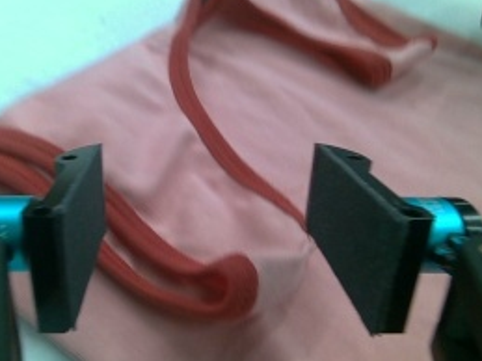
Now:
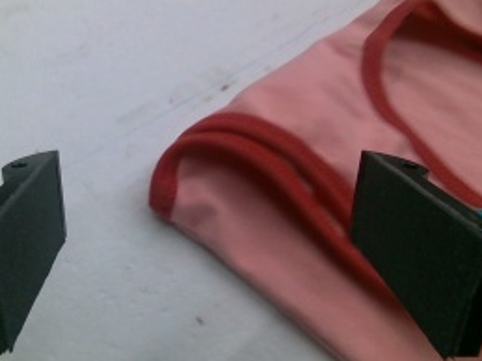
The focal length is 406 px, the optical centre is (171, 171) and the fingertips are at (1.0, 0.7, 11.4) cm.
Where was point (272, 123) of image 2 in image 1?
[31, 133]
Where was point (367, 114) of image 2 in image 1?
[166, 107]
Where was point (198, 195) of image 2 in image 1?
out of view
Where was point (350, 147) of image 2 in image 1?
[126, 147]
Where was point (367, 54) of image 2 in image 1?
[174, 45]
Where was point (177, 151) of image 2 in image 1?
out of view
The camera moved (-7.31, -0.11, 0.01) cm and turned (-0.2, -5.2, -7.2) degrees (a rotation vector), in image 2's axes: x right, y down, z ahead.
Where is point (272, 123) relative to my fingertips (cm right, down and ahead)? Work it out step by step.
Match in image 1: (31, 133)
Lens distortion: small
Without the rotation = (31, 133) rotated by (0.2, 5.2, 7.2) degrees = (77, 118)
Disparity in x = 77 - 272 = -195 px
Pixels from centre = 77 - 171 = -94 px
Depth = (focal length · move right - pixels from centre · move ahead) / disparity = (406 · (-7.31) - (-94) · 0.01) / (-195) = (-2967.86 - (-0.94)) / (-195) = -2966.92 / (-195) = 15.2 cm
Right of the camera = (x - centre x) · depth / focal length = (272 - 171) · 15.2 / 406 = 3.8 cm
Down from the camera = (y - centre y) · depth / focal length = (123 - 171) · 15.2 / 406 = -1.8 cm
From the fingertips = (right, down, depth) - fingertips = (3.8, -1.8, 15.2) - (1.0, 0.7, 11.4) = (2.8, -2.5, 3.8) cm
Between the fingers? no
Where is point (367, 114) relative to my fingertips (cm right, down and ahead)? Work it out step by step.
Match in image 1: (166, 107)
Lens distortion: small
Without the rotation = (166, 107) rotated by (0.2, 5.2, 7.2) degrees = (211, 107)
Disparity in x = 211 - 367 = -156 px
Pixels from centre = 211 - 171 = 40 px
Depth = (focal length · move right - pixels from centre · move ahead) / disparity = (406 · (-7.31) - 40 · 0.01) / (-156) = (-2967.86 - 0.4) / (-156) = -2968.26 / (-156) = 19.0 cm
Right of the camera = (x - centre x) · depth / focal length = (367 - 171) · 19.0 / 406 = 9.2 cm
Down from the camera = (y - centre y) · depth / focal length = (114 - 171) · 19.0 / 406 = -2.7 cm
From the fingertips = (right, down, depth) - fingertips = (9.2, -2.7, 19.0) - (1.0, 0.7, 11.4) = (8.2, -3.4, 7.6) cm
Between the fingers? no
